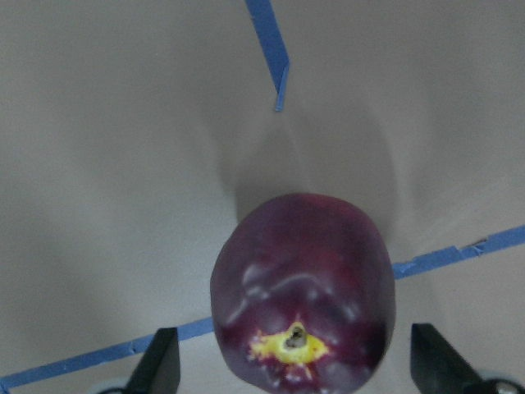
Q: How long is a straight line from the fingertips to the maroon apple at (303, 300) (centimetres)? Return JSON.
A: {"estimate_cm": 4.4}
